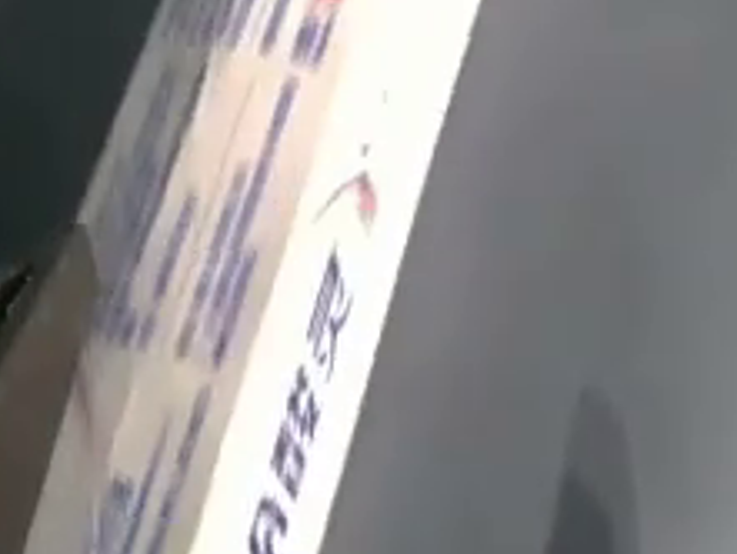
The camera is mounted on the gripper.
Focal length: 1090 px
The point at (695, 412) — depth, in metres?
0.217 m.
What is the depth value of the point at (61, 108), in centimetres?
27.7 cm.
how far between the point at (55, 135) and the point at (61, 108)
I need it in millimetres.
7 mm.
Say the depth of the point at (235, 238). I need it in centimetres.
18.2 cm.
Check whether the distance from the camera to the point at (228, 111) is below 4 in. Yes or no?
No.
